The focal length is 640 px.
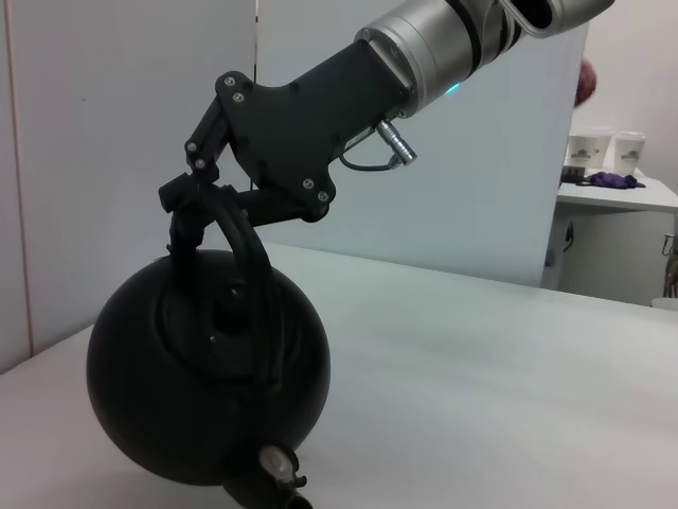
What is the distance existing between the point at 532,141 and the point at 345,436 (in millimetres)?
474

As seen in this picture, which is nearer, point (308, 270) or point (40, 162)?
point (40, 162)

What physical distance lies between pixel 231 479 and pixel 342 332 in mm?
336

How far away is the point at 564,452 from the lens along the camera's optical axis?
1.536 feet

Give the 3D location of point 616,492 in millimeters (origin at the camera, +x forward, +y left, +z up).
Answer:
(427, -186, -155)

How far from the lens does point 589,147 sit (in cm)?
213.8

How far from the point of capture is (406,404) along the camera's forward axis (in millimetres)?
517

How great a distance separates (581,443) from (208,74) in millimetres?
551

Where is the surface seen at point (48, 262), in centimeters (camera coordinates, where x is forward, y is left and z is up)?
(55.7, 24.3, -0.5)

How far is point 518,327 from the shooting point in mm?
683

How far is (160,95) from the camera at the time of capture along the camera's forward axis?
670 mm

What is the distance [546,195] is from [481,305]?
172 millimetres

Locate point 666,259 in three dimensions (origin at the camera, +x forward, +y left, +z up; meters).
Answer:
(2.337, -1.201, -0.008)

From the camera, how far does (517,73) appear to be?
2.514ft

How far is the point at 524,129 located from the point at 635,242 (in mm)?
1514

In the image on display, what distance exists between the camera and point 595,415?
1.709 ft

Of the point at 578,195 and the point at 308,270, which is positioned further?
the point at 578,195

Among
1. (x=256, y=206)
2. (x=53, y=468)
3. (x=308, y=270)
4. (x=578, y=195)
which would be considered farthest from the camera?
(x=578, y=195)

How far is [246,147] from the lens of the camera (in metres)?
0.32

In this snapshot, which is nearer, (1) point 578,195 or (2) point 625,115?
(1) point 578,195

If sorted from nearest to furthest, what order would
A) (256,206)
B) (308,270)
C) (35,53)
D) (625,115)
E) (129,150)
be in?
(256,206) → (35,53) → (129,150) → (308,270) → (625,115)

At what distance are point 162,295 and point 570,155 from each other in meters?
2.04

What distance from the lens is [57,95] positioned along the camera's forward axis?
0.54 metres
